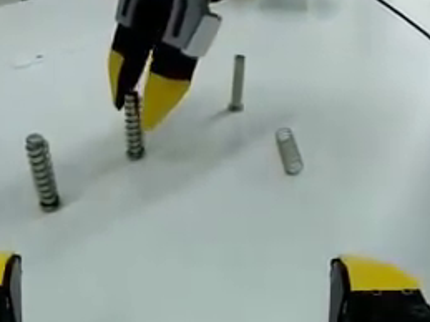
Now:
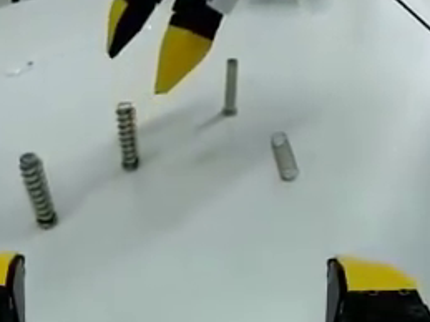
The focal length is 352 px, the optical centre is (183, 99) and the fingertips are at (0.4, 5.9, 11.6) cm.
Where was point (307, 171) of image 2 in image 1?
[312, 166]
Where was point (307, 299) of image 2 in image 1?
[308, 297]
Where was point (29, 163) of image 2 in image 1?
[34, 144]
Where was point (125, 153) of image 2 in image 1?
[130, 142]
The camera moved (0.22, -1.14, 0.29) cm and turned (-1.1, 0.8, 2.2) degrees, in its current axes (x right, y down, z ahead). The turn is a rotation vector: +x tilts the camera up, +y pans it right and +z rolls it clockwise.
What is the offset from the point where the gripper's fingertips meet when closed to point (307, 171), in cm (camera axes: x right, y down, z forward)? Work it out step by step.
In image 1: (312, 166)
Lens distortion: too large to triangulate
Estimated depth: about 27.5 cm
Right of the camera: about 10.3 cm
Down from the camera: about 6.0 cm
Offset = (right, down, depth) - fingertips = (10.3, 6.0, 27.5) - (0.4, 5.9, 11.6) = (9.9, 0.1, 15.9) cm
Between the fingers? no
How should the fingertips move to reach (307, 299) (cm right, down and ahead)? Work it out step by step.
In image 1: (308, 297)
Lens distortion: too large to triangulate
Estimated depth: about 17.0 cm
Right of the camera: about 7.2 cm
Down from the camera: about 11.6 cm
Offset = (right, down, depth) - fingertips = (7.2, 11.6, 17.0) - (0.4, 5.9, 11.6) = (6.8, 5.7, 5.4) cm
Between the fingers? no
